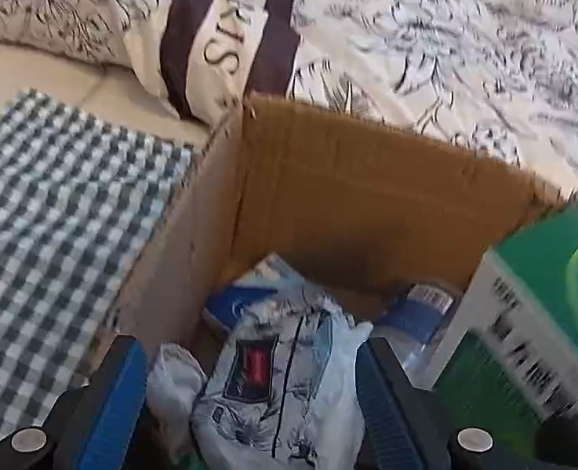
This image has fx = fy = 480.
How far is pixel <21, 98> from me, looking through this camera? Approx. 0.413m.
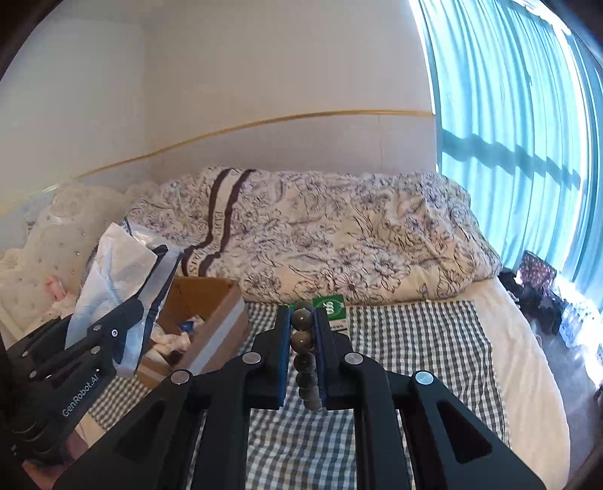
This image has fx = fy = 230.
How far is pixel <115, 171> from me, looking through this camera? Approx. 1.222m.
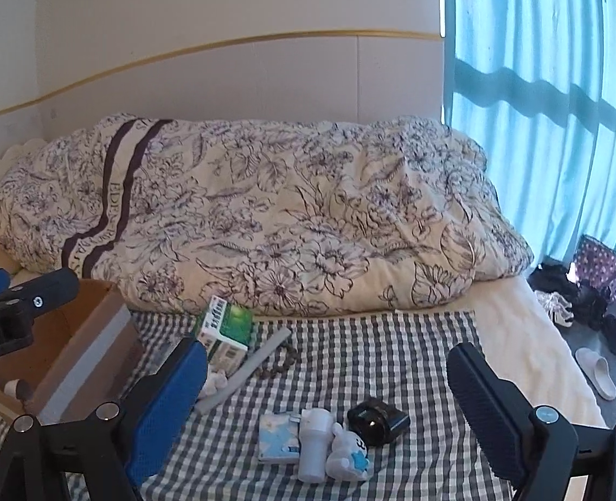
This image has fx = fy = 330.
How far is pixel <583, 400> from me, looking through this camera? Approx. 0.340m.
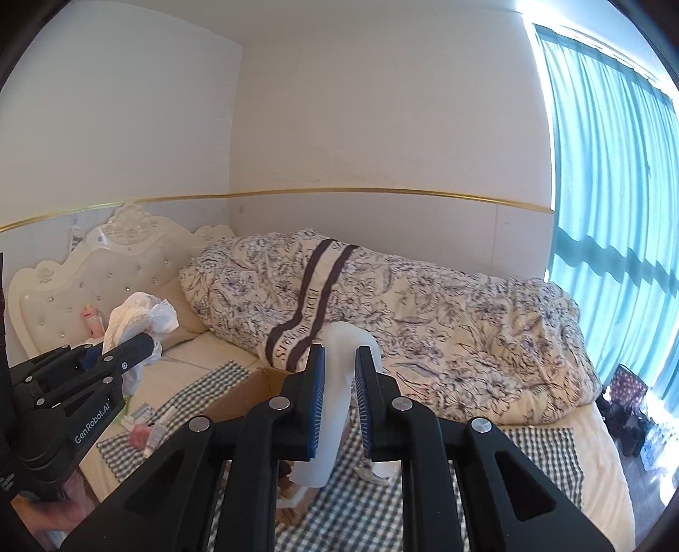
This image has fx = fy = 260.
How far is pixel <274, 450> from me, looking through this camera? Approx. 0.066m.
